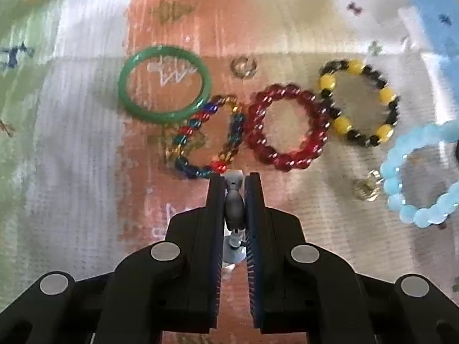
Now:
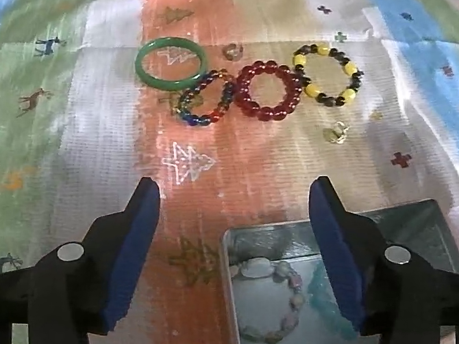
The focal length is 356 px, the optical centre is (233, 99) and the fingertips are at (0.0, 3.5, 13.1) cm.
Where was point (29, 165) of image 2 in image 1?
out of view
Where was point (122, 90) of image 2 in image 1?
[102, 124]
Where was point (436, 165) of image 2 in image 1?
out of view
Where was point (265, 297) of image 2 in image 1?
out of view
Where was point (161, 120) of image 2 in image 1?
[151, 171]
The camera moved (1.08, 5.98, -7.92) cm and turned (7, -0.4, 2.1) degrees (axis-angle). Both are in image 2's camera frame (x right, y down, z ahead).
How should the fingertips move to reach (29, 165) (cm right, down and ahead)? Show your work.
Match in image 1: out of view, so can't triangulate
Estimated depth ~ 25.0 cm
Right of the camera ~ -16.4 cm
Down from the camera ~ 5.3 cm
Offset = (right, down, depth) - fingertips = (-16.4, 5.3, 25.0) - (0.0, 3.5, 13.1) = (-16.4, 1.8, 11.9) cm
Between the fingers? no
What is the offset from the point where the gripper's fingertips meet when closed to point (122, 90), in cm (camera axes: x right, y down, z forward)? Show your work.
Match in image 1: (102, 124)
Lens distortion: small
Corrected for the turn = (102, 124) rotated by (-7, 0.4, -2.1) degrees = (104, 173)
Shift in y = 173 - 90 = 83 px
Pixels from centre = 173 - 99 = 74 px
Depth = (focal length * move down - pixels from centre * move ahead) / shift = (356 * 5.98 - 74 * (-7.92)) / 83 = (2128.88 - (-586.08)) / 83 = 2714.96 / 83 = 32.7 cm
Right of the camera ~ -10.6 cm
Down from the camera ~ -0.8 cm
Offset = (right, down, depth) - fingertips = (-10.6, -0.8, 32.7) - (0.0, 3.5, 13.1) = (-10.6, -4.3, 19.6) cm
Between the fingers? no
